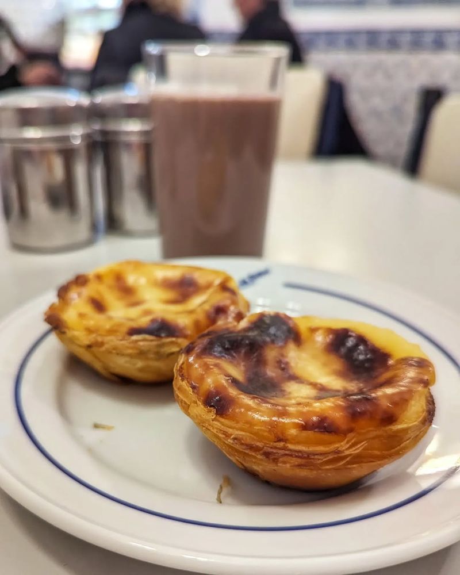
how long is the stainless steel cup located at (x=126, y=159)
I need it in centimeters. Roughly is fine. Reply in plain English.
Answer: 9 cm.
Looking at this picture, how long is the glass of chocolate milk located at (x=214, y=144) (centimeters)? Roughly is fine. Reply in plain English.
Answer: close to 11 cm
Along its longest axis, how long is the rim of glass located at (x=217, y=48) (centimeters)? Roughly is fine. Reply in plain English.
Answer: Around 8 cm long.
